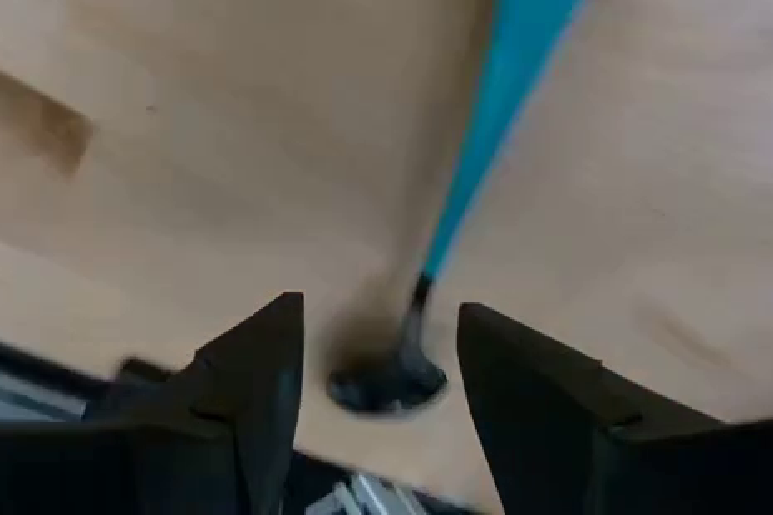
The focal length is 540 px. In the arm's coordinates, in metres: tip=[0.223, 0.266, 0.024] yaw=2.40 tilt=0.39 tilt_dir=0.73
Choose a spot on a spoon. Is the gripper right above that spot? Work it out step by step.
Spoon: at (462, 188)
Spot straight below the gripper: (385, 229)
Gap right in the image ~ 0.015 m
Gap up in the image ~ 0.013 m
Image right, in the arm's axes = (cos(yaw), sin(yaw)) = (cos(2.40), sin(2.40)) = (-0.737, 0.675)
Image up, in the arm's axes = (-sin(yaw), cos(yaw)) = (-0.675, -0.737)
Move = gap right * image right + gap up * image up = 0.015 * (-0.737, 0.675) + 0.013 * (-0.675, -0.737) = (-0.020, 0.001) m
Goal = tip + move = (0.223, 0.266) + (-0.020, 0.001) = (0.203, 0.267) m
Distance to move = sqrt((-0.020)**2 + 0.001**2) = 0.02002 m
Lined up (within 0.02 m)? 0.02002 >= 0.02, so no
